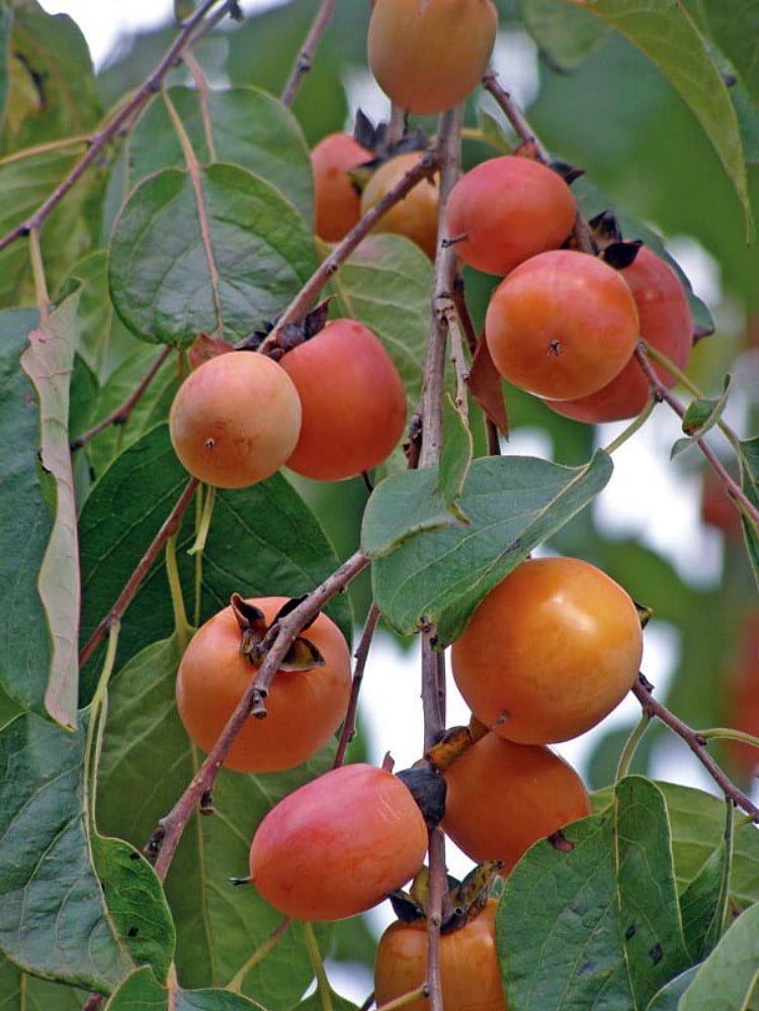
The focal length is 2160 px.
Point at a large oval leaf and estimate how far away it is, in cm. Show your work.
Pixel: (205, 254)
Edge pixels: (110, 278), (309, 230)
Size in the image = √((309 − 110)² + (278 − 230)²) = 205 px
True size ≈ 5.8 cm
Distance = focal length × true size / size in the image = 2160 × 5.8 / 205 = 61.1 cm
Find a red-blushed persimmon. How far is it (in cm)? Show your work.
Pixel: (549, 651)
Edge pixels: (478, 718), (617, 584)
Size in the image = √((617 − 478)² + (718 − 584)²) = 193 px
True size ≈ 4.6 cm
Distance = focal length × true size / size in the image = 2160 × 4.6 / 193 = 51.5 cm
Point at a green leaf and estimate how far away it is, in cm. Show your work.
Pixel: (64, 531)
Edge pixels: (55, 312), (64, 722)
Size in the image = √((64 − 55)² + (722 − 312)²) = 410 px
True size ≈ 10.2 cm
Distance = focal length × true size / size in the image = 2160 × 10.2 / 410 = 53.7 cm
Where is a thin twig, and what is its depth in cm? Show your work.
Pixel: (246, 709)
Edge pixels: (158, 876), (358, 551)
Size in the image = √((358 − 158)² + (876 − 551)²) = 382 px
True size ≈ 9.0 cm
Distance = focal length × true size / size in the image = 2160 × 9.0 / 382 = 50.9 cm
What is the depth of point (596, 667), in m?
0.51
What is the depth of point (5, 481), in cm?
56.3
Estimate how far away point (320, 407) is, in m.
0.57
